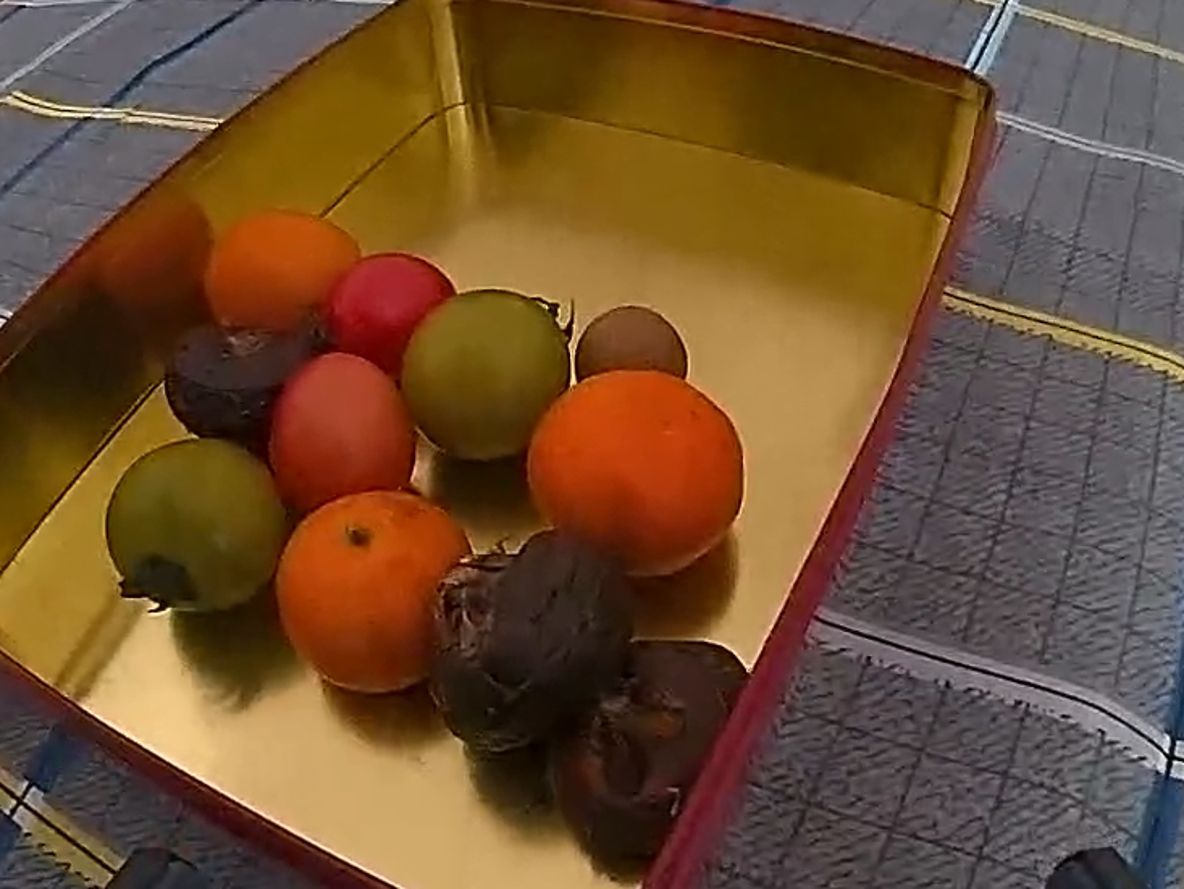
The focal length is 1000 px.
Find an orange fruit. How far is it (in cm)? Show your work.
Pixel: (629, 461)
Edge pixels: (549, 409), (731, 523)
Apparent span = sqrt((731 - 549)**2 + (523 - 409)**2) = 215 px
Actual span ~ 4.0 cm
Depth = focal length * actual span / apparent span = 1000 * 4.0 / 215 = 18.6 cm
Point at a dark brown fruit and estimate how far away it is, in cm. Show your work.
Pixel: (538, 621)
Edge pixels: (428, 676), (630, 606)
Apparent span = sqrt((630 - 428)**2 + (676 - 606)**2) = 214 px
Actual span ~ 3.4 cm
Depth = focal length * actual span / apparent span = 1000 * 3.4 / 214 = 15.9 cm
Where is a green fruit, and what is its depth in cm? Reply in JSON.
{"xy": [197, 527], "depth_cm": 17.4}
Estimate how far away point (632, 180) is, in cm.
27.2
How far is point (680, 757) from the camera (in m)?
0.153
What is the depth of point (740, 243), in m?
0.255
